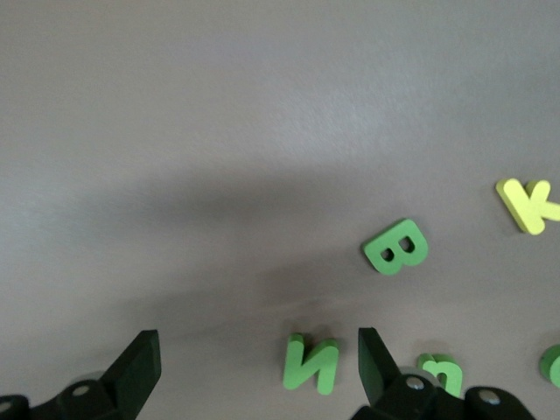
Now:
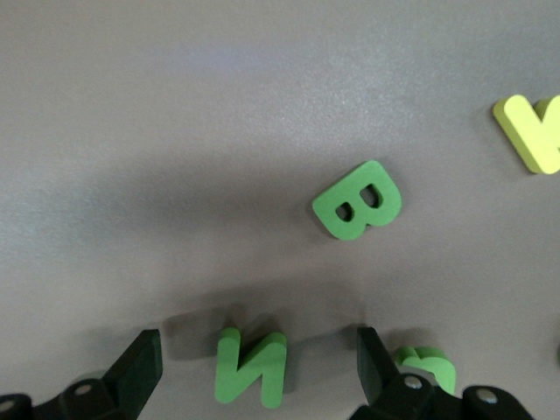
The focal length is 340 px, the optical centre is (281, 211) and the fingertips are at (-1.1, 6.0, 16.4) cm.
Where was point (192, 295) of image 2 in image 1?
[265, 307]
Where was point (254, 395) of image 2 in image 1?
[312, 385]
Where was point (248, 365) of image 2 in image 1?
[309, 362]
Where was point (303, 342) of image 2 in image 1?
[351, 347]
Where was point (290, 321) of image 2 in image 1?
[341, 331]
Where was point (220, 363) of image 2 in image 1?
[288, 360]
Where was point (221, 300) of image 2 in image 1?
[290, 313]
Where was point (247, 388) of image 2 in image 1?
[307, 379]
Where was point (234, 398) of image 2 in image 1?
[297, 386]
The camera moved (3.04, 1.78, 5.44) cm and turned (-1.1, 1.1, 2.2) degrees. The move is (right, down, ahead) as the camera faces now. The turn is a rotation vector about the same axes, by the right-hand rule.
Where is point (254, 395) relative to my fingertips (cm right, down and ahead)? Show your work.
Match in image 1: (312, 385)
Lens distortion: small
Without the rotation = (312, 385) rotated by (1.1, -1.1, -2.2) degrees = (312, 375)
Disparity in x = 312 - 254 = 58 px
Pixels from centre = 312 - 281 = 31 px
Depth = (focal length * move right - pixels from centre * move ahead) / disparity = (340 * 3.04 - 31 * 5.44) / 58 = (1033.6 - 168.64) / 58 = 864.96 / 58 = 14.9 cm
Right of the camera = (x - centre x) * depth / focal length = (254 - 281) * 14.9 / 340 = -1.2 cm
Down from the camera = (y - centre y) * depth / focal length = (395 - 211) * 14.9 / 340 = 8.1 cm
Offset = (right, down, depth) - fingertips = (-1.2, 8.1, 14.9) - (-1.1, 6.0, 16.4) = (-0.1, 2.1, -1.5) cm
Between the fingers? no
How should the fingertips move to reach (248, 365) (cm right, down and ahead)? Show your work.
Match in image 1: (309, 362)
Lens distortion: small
Without the rotation = (309, 362) rotated by (1.1, -1.1, -2.2) degrees = (308, 353)
Disparity in x = 308 - 248 = 60 px
Pixels from centre = 308 - 281 = 27 px
Depth = (focal length * move right - pixels from centre * move ahead) / disparity = (340 * 3.04 - 27 * 5.44) / 60 = (1033.6 - 146.88) / 60 = 886.72 / 60 = 14.8 cm
Right of the camera = (x - centre x) * depth / focal length = (248 - 281) * 14.8 / 340 = -1.4 cm
Down from the camera = (y - centre y) * depth / focal length = (365 - 211) * 14.8 / 340 = 6.7 cm
Offset = (right, down, depth) - fingertips = (-1.4, 6.7, 14.8) - (-1.1, 6.0, 16.4) = (-0.3, 0.7, -1.6) cm
Between the fingers? yes
